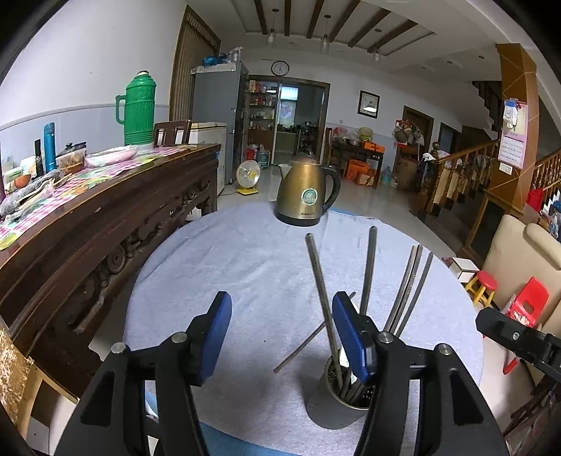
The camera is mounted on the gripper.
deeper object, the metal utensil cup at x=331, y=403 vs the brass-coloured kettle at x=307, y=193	the brass-coloured kettle
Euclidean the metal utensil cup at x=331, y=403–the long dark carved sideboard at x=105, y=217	17.0 inches
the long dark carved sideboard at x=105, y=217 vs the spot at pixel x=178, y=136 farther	the spot at pixel x=178, y=136
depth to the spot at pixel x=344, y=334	3.4 inches
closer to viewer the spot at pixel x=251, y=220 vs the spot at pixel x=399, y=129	the spot at pixel x=251, y=220
